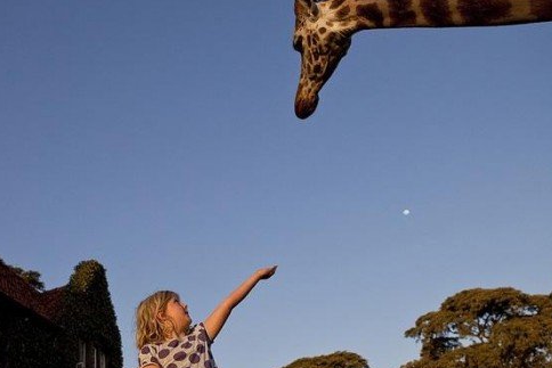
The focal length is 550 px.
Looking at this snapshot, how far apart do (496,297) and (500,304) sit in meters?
0.52

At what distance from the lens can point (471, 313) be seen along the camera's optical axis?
94.7 feet

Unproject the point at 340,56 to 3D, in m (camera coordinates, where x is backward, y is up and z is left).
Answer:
(-5.35, 1.22, -0.61)

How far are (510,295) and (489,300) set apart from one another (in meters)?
0.97

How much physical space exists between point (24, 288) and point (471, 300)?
21.8 m

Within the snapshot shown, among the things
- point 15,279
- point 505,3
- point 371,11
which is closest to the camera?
point 505,3

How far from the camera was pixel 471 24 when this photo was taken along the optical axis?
4.12 metres

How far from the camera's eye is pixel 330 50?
206 inches

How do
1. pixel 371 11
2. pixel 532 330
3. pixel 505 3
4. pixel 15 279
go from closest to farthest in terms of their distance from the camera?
pixel 505 3
pixel 371 11
pixel 15 279
pixel 532 330

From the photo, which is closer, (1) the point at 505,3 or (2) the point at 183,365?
(2) the point at 183,365

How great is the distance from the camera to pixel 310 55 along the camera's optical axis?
5389 millimetres

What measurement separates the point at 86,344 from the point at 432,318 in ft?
63.5

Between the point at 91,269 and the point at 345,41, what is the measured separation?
1602 cm

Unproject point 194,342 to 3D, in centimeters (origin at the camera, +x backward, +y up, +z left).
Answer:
(-288, -84, 43)

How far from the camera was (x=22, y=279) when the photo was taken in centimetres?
1736

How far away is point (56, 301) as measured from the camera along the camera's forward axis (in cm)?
1735

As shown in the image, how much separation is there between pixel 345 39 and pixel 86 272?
15843mm

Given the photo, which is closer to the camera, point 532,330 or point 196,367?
point 196,367

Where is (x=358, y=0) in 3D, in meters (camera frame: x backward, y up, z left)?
(-4.93, 1.61, -0.71)

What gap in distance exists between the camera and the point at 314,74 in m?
5.44

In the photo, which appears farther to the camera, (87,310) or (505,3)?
(87,310)

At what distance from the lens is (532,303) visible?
28.1 m

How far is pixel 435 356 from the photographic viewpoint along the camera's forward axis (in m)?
29.9
